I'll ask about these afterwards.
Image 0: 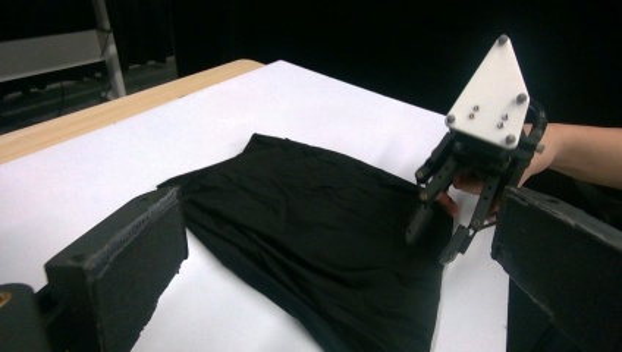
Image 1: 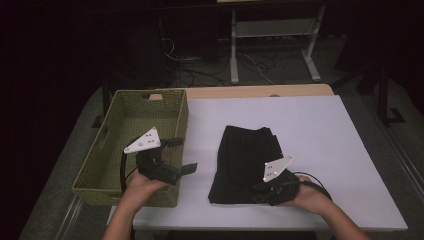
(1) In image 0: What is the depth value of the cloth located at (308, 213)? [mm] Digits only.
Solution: 325
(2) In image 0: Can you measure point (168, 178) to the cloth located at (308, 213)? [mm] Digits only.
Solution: 164
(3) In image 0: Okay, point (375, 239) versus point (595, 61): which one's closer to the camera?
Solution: point (375, 239)
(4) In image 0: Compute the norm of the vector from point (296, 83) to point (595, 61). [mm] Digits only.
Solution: 683
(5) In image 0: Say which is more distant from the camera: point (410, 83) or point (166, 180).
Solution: point (410, 83)
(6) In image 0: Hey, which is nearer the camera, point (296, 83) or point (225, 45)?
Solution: point (296, 83)
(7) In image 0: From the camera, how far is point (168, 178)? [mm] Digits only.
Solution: 353
